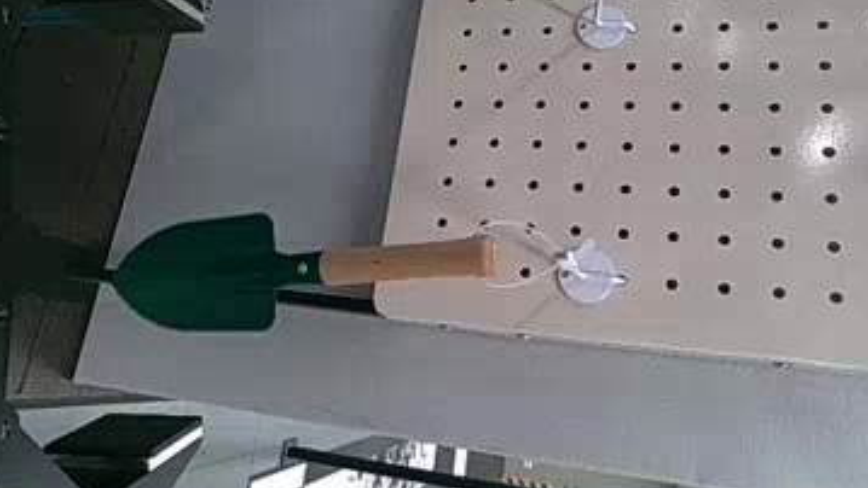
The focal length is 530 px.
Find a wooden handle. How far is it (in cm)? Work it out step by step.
Position in the image: (455, 259)
Opposite edges: (320, 265), (496, 255)
Span in the image = √((496 − 320)² + (265 − 255)²) = 176 px
Physical span ≈ 9.1 cm
Distance = focal length × physical span / span in the image = 530 × 9.1 / 176 = 27.4 cm
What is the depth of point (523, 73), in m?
0.364
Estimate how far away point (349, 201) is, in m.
0.401
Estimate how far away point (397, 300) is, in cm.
34.1
